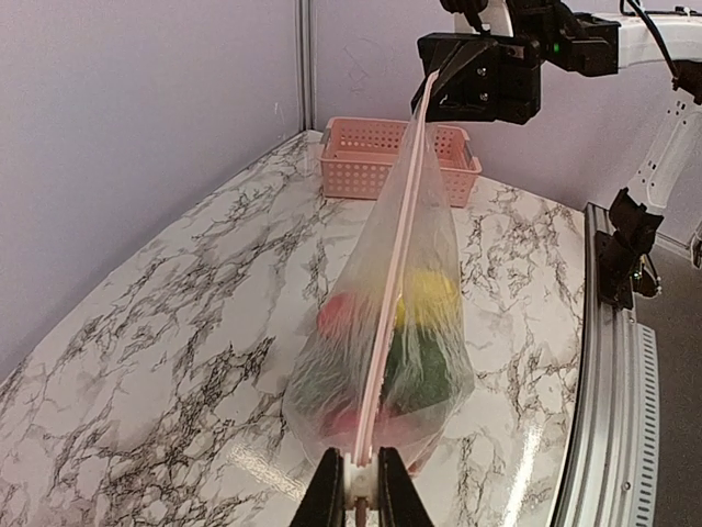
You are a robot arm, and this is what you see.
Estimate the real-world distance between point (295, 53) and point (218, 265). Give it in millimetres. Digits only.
570
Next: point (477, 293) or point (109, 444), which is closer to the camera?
point (109, 444)
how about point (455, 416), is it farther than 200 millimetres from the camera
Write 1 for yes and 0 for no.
1
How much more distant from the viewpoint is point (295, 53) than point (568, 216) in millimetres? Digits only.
106
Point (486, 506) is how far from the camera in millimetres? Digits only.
309
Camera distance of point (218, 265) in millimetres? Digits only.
546
